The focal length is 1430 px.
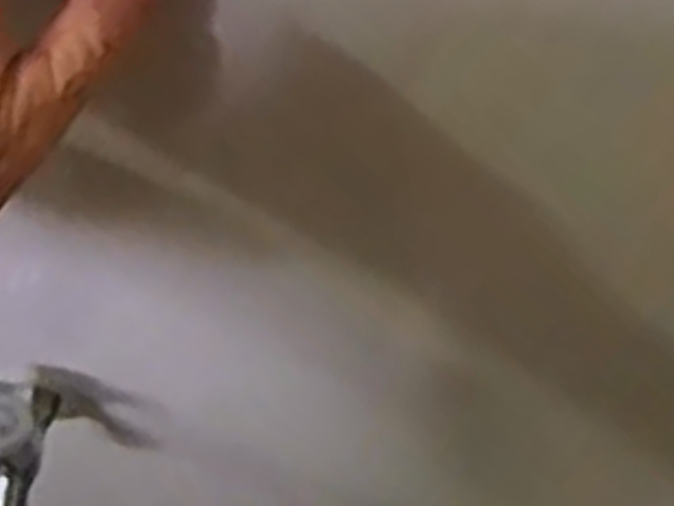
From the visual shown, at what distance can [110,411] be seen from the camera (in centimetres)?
66.8

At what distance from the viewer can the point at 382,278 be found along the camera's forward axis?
0.497 meters

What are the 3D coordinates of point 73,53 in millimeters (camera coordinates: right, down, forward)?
(-64, -48, 347)

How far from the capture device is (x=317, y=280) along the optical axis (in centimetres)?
51.6

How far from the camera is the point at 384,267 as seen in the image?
492 millimetres

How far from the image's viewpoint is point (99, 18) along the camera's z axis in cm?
34.7

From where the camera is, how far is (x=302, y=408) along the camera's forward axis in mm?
728

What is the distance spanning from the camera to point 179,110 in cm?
41.4

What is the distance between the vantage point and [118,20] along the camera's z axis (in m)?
0.350

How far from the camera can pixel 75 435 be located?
115.6 centimetres
